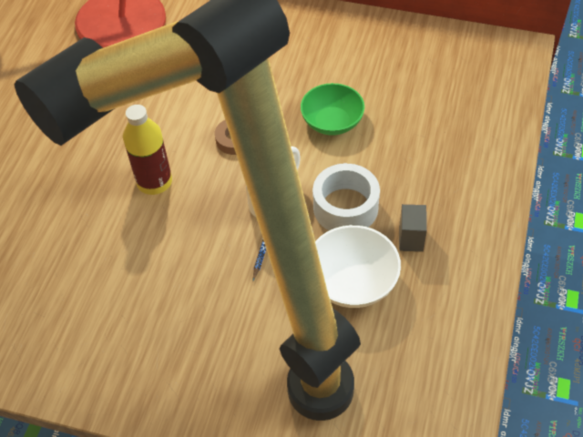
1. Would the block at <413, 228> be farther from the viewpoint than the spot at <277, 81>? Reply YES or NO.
NO
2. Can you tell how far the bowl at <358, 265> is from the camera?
~1.28 metres
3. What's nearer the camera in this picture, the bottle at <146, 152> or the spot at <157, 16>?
the bottle at <146, 152>
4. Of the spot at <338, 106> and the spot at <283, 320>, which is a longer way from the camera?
the spot at <338, 106>
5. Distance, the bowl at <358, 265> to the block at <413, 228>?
~0.10 metres
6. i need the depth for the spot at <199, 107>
~1.49 metres
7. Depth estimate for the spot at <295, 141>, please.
~1.43 metres
